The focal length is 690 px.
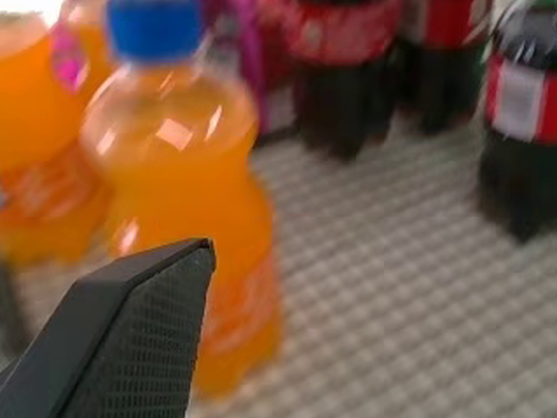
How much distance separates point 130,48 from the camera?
0.21 m

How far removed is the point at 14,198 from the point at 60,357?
0.939ft

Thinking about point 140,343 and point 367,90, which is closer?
point 140,343

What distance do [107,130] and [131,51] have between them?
29 millimetres

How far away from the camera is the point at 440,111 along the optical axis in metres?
0.42

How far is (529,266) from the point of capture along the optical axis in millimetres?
332

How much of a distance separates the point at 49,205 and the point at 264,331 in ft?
0.43

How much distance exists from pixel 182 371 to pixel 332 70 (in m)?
0.29

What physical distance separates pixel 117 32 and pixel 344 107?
7.42 inches

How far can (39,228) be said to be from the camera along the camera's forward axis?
1.162 feet

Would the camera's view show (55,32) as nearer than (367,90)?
Yes

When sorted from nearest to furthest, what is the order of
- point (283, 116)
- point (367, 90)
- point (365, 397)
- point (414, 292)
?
point (365, 397) → point (414, 292) → point (367, 90) → point (283, 116)

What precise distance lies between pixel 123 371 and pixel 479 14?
0.35m

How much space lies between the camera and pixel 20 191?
33.7 centimetres

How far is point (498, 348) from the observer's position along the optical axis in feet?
0.96

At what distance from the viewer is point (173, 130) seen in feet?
0.75

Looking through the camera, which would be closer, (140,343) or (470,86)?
(140,343)

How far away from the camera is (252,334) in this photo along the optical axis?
0.28 metres

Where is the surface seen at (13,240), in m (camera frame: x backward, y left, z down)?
(-0.359, 0.129, 0.015)

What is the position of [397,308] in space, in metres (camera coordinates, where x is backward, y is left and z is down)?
(-0.321, -0.056, 0.047)

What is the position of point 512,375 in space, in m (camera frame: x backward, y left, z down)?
(-0.280, -0.099, 0.071)

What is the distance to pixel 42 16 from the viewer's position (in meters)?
0.31

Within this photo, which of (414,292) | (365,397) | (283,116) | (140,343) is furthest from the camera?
(283,116)
